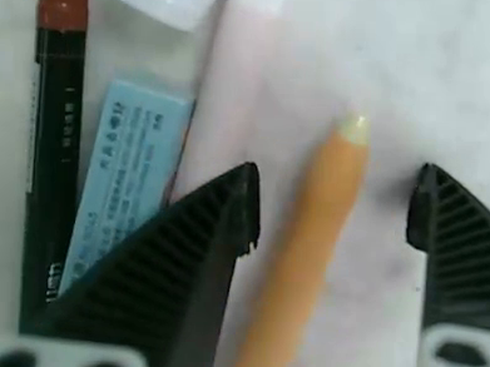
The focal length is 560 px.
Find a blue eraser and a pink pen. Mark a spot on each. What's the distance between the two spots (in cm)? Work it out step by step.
Blue eraser: pixel (124, 164), depth ~ 13.3 cm
Pink pen: pixel (233, 64), depth ~ 13.3 cm
Offset across the image ~ 3.5 cm
Depth offset = 13.3 - 13.3 = 0.0 cm
Straight-line distance = sqrt(offset across the image**2 + depth offset**2) = sqrt(3.5**2 + 0.0**2) = 3.5 cm
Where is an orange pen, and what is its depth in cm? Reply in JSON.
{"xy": [307, 238], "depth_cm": 13.9}
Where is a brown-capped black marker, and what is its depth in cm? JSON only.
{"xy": [50, 114], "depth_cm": 13.5}
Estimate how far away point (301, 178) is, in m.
0.143
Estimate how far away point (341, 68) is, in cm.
13.7
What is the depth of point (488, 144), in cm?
13.7
